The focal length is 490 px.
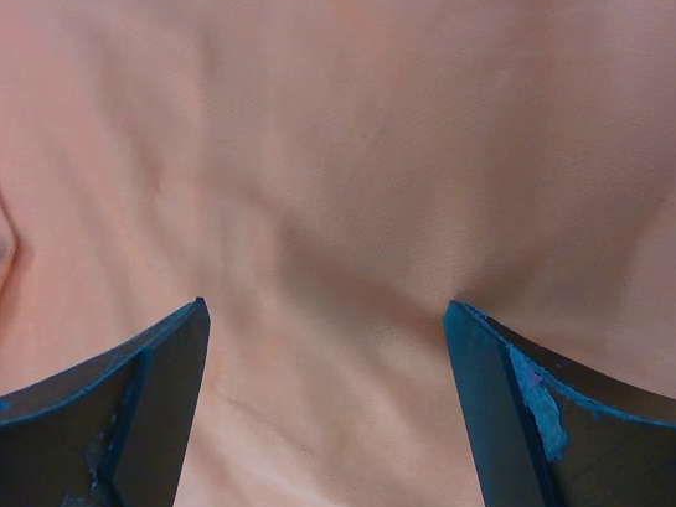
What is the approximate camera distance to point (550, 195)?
136mm

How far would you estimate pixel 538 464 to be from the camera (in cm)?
8.7

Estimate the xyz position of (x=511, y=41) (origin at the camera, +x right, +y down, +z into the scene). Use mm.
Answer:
(47, -58, 130)

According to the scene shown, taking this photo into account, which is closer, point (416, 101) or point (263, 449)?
point (416, 101)

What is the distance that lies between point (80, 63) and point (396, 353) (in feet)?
0.507

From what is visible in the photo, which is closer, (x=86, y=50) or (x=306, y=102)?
(x=306, y=102)

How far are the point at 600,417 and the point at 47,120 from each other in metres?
0.205

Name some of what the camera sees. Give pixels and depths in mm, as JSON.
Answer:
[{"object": "cloth", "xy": [336, 136], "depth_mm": 152}]

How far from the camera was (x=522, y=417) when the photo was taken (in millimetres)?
93

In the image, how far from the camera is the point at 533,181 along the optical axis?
0.449 feet

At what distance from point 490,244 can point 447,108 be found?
0.042 m

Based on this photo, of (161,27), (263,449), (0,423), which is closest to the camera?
(0,423)

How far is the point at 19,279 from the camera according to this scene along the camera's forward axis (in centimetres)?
21.0

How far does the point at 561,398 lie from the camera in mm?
79

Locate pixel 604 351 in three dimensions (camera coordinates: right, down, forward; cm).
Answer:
(7.8, 2.9, 14.1)

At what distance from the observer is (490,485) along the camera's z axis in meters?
0.114

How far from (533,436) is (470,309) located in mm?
54

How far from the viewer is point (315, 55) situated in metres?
0.148
